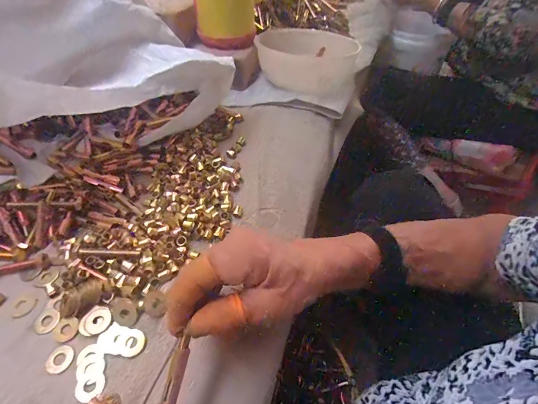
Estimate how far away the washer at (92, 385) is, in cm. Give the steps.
Edges: (75, 387), (104, 387)
Actual size ≈ 2.2 cm
Apparent size = 104 − 75 = 29 px
Focal length ≈ 310 px
Depth = focal length × actual size / apparent size = 310 × 2.2 / 29 = 23.5 cm
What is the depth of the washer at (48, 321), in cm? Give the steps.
Edges: (57, 311), (36, 333)
Actual size ≈ 2.6 cm
Apparent size = √((57 − 36)² + (333 − 311)²) = 30 px
Depth = focal length × actual size / apparent size = 310 × 2.6 / 30 = 26.9 cm
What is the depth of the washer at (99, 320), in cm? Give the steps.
Edges: (99, 307), (98, 334)
Actual size ≈ 2.3 cm
Apparent size = √((99 − 98)² + (334 − 307)²) = 27 px
Depth = focal length × actual size / apparent size = 310 × 2.3 / 27 = 26.4 cm
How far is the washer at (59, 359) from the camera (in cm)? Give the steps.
Edges: (69, 346), (50, 374)
Actual size ≈ 2.7 cm
Apparent size = √((69 − 50)² + (374 − 346)²) = 34 px
Depth = focal length × actual size / apparent size = 310 × 2.7 / 34 = 24.6 cm
